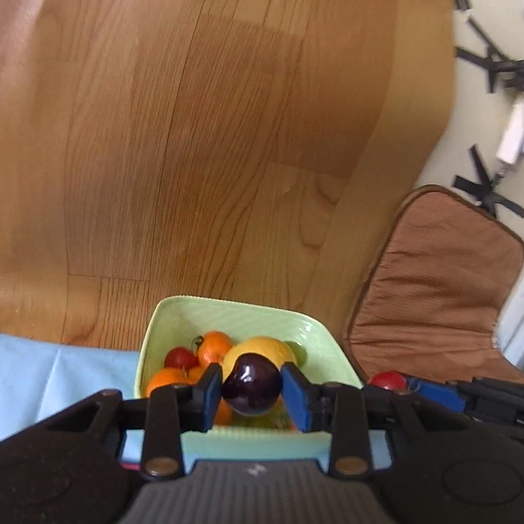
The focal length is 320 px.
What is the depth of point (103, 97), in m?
0.20
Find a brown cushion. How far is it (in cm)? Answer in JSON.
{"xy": [440, 282], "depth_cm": 39.1}
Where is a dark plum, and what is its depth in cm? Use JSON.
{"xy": [251, 389], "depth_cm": 14.4}
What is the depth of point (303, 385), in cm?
12.1
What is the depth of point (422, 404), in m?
0.09
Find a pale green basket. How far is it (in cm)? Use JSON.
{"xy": [180, 319], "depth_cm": 31.1}
